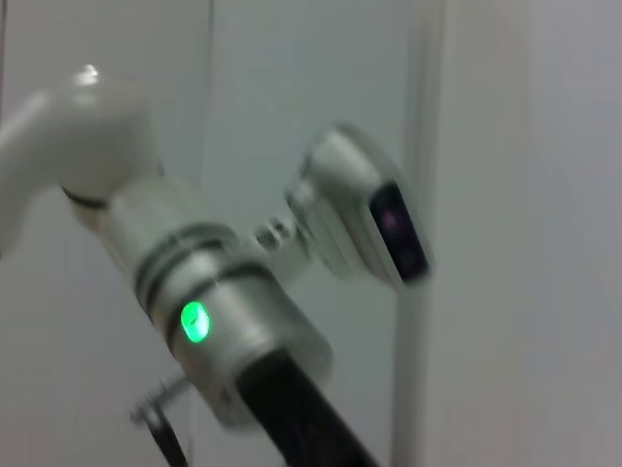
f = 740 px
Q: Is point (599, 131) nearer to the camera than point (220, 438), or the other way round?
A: point (599, 131)
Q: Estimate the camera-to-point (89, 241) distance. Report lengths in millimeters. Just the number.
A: 1399
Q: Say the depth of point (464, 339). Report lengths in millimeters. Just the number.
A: 1101
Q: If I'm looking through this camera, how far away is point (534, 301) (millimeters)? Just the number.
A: 887
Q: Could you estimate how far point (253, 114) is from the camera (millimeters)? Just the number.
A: 1405
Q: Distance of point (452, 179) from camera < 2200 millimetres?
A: Yes.
